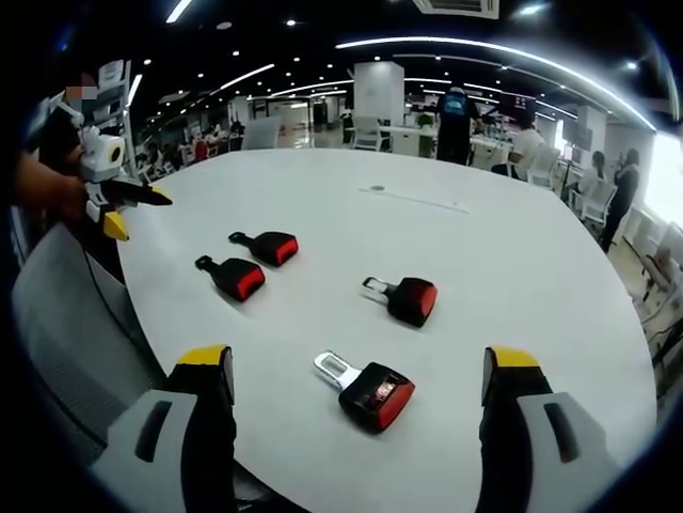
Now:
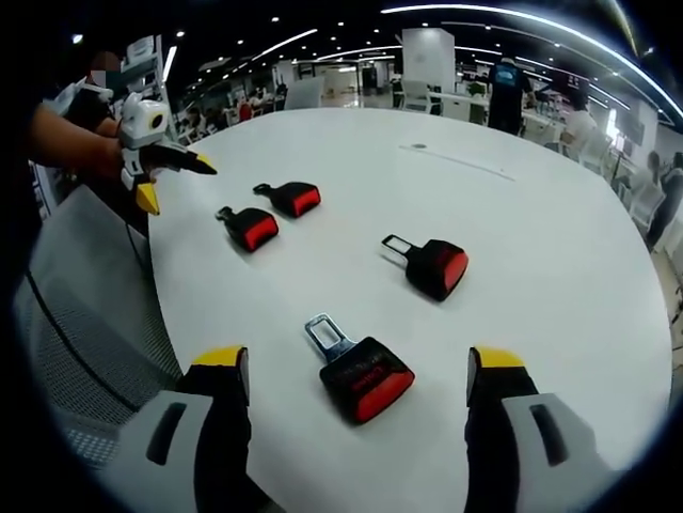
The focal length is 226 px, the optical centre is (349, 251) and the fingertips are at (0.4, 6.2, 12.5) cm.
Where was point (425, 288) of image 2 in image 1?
[405, 318]
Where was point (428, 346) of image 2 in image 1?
[419, 364]
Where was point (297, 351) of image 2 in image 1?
[310, 384]
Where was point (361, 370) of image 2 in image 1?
[373, 388]
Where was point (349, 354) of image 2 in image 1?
[359, 379]
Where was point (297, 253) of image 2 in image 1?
[285, 300]
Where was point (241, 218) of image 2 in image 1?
[226, 268]
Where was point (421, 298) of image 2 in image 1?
[403, 327]
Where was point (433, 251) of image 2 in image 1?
[408, 287]
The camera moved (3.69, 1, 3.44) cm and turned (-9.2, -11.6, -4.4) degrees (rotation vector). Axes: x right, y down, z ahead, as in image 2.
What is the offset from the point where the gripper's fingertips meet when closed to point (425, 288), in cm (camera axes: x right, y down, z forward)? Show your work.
Same point in image 1: (405, 318)
Lens distortion: small
Corrected for the turn = (405, 318) rotated by (9.2, 11.6, 4.4) degrees = (449, 289)
Parallax in x = 449 - 425 = 24 px
Pixels from centre = 449 - 349 = 100 px
Depth = (focal length * move right - pixels from centre * move ahead) / parallax = (226 * 3.69 - 100 * 3.44) / 24 = (833.94 - 344) / 24 = 489.94 / 24 = 20.4 cm
Right of the camera: about 7.2 cm
Down from the camera: about 3.5 cm
From the fingertips = (right, down, depth) - fingertips = (7.2, 3.5, 20.4) - (0.4, 6.2, 12.5) = (6.8, -2.7, 7.9) cm
Would closing now pinch that exact spot? no
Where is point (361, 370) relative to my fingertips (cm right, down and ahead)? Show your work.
Same point in image 1: (373, 388)
Lens distortion: large, but it mostly cancels out here
Corrected for the turn = (373, 388) rotated by (9.2, 11.6, 4.4) degrees = (408, 349)
Parallax in x = 408 - 361 = 47 px
Pixels from centre = 408 - 349 = 59 px
Depth = (focal length * move right - pixels from centre * move ahead) / parallax = (226 * 3.69 - 59 * 3.44) / 47 = (833.94 - 202.96) / 47 = 630.98 / 47 = 13.4 cm
Right of the camera: about 0.8 cm
Down from the camera: about 7.9 cm
From the fingertips = (right, down, depth) - fingertips = (0.8, 7.9, 13.4) - (0.4, 6.2, 12.5) = (0.4, 1.7, 0.9) cm
Would closing now pinch that exact spot? maybe
